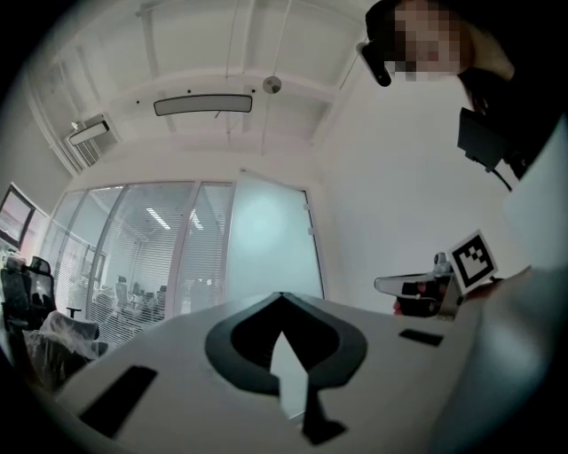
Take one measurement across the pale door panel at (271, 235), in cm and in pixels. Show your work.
Physical span: about 88.0 cm
Opposite edges: (229, 237), (312, 235)
Apparent span = sqrt((312 - 229)^2 + (237 - 235)^2) = 83 px
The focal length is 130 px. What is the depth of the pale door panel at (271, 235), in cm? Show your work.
Depth = focal length * physical span / apparent span = 130 * 88.0 / 83 = 137.8 cm
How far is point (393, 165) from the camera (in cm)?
85.6
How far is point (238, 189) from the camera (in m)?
1.226
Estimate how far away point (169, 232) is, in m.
1.090
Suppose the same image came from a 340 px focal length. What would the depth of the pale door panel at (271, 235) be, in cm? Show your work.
Depth = focal length * physical span / apparent span = 340 * 88.0 / 83 = 360.5 cm
